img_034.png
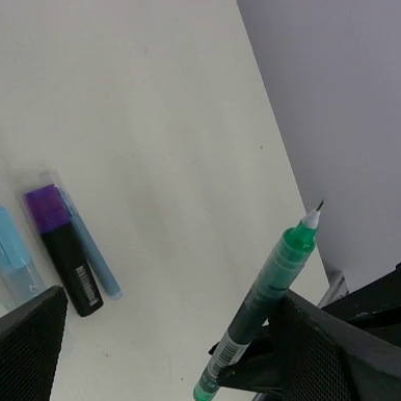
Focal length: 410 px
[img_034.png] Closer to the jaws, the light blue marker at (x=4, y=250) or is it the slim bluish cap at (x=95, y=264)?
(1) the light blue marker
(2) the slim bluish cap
1
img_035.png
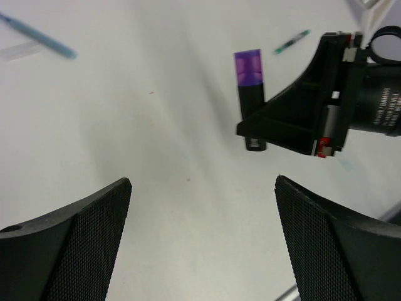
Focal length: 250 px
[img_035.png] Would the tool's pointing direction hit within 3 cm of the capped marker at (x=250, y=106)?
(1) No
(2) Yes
1
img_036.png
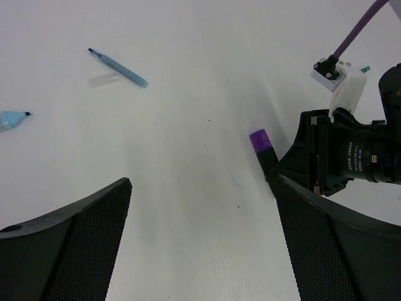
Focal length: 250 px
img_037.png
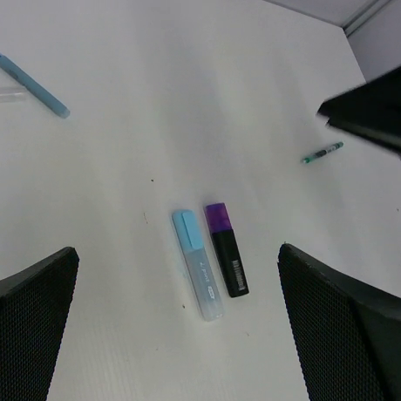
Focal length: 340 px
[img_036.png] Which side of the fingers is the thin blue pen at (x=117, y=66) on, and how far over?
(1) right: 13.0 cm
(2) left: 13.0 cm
2
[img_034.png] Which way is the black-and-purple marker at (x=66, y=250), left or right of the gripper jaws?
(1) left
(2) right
1
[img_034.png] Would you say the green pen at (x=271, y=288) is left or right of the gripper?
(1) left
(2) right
2
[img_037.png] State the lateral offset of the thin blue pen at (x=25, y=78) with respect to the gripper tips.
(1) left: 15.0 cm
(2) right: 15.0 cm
1
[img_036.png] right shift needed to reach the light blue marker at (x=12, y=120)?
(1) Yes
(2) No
2
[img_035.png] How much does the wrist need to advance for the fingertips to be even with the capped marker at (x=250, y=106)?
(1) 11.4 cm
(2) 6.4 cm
1
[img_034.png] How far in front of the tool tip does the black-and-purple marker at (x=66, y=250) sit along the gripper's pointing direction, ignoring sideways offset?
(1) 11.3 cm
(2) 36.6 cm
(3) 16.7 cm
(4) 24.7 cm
1
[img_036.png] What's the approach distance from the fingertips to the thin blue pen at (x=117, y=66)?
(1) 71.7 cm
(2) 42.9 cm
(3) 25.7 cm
3
